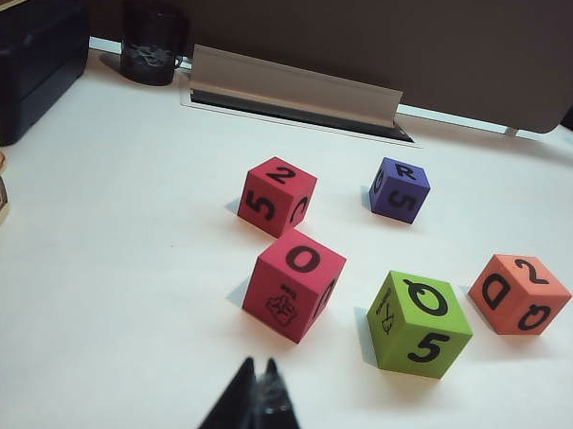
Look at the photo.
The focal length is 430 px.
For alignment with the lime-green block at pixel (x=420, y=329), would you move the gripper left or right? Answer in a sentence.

In the photo, the lime-green block at pixel (x=420, y=329) is found to the right of the gripper.

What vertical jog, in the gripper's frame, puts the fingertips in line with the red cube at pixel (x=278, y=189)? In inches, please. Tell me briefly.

Move the gripper 3.7 in down.

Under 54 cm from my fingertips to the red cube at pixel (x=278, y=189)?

yes

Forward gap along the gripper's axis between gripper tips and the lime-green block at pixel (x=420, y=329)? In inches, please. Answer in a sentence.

Counting only the direction the gripper points, the lime-green block at pixel (x=420, y=329) is ahead of the jaw tips by 5.8 in.

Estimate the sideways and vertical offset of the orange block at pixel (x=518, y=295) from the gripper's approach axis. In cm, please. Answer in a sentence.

The gripper should go 19.0 cm to the right and 16.5 cm down.

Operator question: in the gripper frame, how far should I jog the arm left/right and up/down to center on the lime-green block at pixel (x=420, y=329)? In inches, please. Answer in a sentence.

It's 3.4 in to the right and 5.2 in down in the gripper's frame.

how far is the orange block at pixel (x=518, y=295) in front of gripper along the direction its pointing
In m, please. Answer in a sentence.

For the fingertips to be even with the orange block at pixel (x=518, y=295), the arm must advance 0.217 m.

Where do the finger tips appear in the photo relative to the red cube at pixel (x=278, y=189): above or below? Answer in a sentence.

In the photo, the finger tips are below the red cube at pixel (x=278, y=189).

